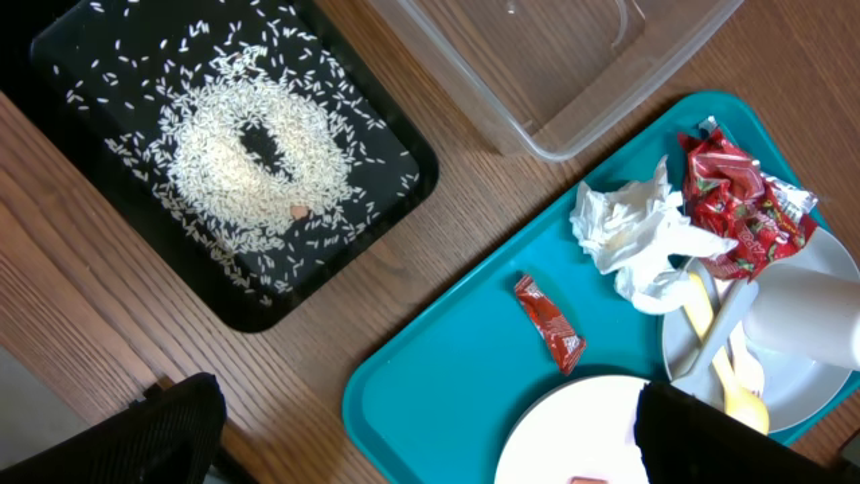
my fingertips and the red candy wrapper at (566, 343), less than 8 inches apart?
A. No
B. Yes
A

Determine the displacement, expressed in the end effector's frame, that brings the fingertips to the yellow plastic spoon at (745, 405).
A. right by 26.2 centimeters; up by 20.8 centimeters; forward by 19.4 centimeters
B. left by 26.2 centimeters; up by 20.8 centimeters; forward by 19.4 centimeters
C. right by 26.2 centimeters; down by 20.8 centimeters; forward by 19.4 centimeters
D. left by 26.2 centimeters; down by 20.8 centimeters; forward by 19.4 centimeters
C

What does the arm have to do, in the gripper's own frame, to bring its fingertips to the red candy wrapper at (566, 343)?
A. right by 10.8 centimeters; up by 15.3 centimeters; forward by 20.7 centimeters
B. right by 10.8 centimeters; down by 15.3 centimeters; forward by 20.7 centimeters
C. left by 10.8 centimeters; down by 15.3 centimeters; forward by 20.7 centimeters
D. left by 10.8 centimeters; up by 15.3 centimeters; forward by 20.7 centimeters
B

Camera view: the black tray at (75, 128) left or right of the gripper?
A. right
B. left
B

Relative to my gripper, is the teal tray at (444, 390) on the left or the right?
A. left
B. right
B

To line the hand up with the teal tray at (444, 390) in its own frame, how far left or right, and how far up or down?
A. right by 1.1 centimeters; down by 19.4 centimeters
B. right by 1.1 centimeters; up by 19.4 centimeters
A

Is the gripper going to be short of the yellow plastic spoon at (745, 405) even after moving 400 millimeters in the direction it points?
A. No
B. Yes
A

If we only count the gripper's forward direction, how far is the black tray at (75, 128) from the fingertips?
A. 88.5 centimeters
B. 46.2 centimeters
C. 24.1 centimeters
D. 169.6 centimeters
C

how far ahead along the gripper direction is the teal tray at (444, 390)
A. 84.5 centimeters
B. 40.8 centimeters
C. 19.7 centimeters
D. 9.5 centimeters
C

